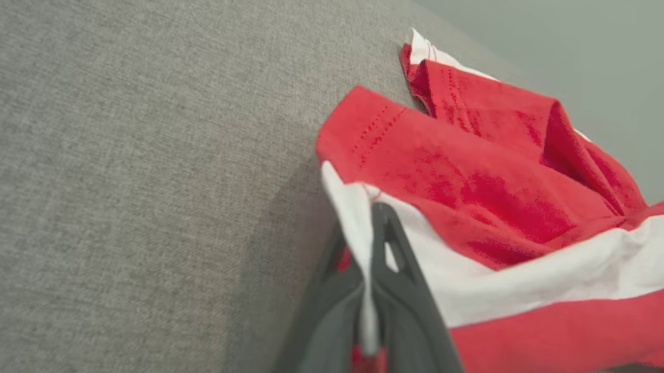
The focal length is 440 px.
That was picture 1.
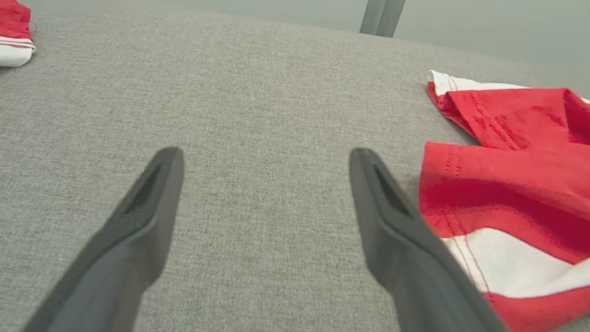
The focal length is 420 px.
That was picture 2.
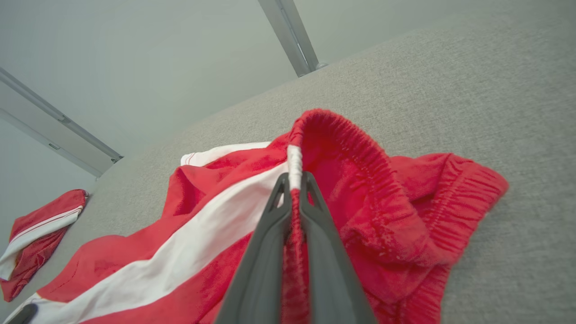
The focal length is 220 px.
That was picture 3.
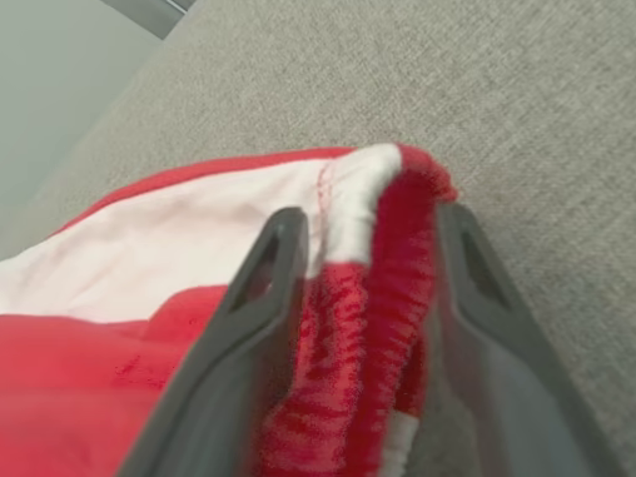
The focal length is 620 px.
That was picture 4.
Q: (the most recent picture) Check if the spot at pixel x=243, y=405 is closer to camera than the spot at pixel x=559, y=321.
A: yes
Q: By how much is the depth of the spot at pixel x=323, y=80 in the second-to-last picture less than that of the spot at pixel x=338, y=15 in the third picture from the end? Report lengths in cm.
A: 45.7 cm
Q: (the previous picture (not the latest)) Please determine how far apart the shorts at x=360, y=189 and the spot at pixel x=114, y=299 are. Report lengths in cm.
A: 18.4 cm
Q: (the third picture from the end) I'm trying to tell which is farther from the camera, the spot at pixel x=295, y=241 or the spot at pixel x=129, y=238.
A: the spot at pixel x=295, y=241
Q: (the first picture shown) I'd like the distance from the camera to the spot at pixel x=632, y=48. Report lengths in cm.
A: 76.4 cm
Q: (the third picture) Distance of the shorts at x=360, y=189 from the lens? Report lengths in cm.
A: 11.2 cm
